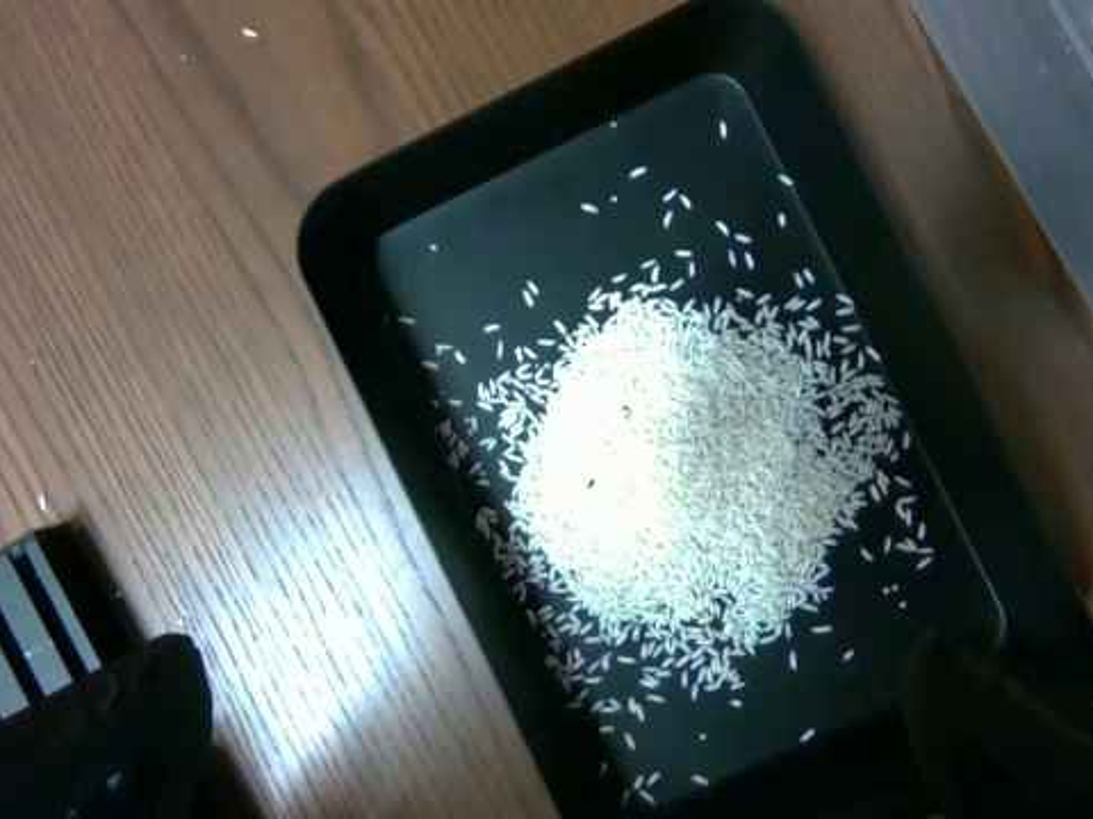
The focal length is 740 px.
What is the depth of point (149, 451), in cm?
29.8
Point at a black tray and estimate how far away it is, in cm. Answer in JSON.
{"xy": [449, 224], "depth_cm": 28.7}
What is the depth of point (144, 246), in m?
0.298
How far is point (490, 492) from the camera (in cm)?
28.6
